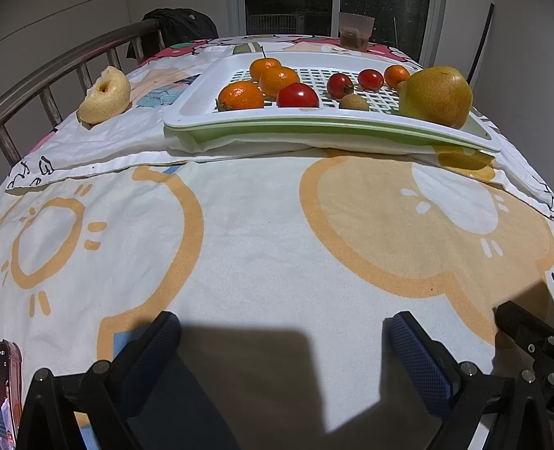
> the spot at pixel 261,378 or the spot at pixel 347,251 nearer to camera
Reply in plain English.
Should be the spot at pixel 261,378.
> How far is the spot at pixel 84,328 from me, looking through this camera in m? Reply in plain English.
I'd estimate 0.101 meters.
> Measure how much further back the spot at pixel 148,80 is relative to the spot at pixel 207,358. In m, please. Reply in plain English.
Just about 0.253 meters.
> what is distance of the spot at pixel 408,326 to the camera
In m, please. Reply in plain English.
Depth: 0.087 meters.
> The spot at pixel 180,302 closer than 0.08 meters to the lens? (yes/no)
no
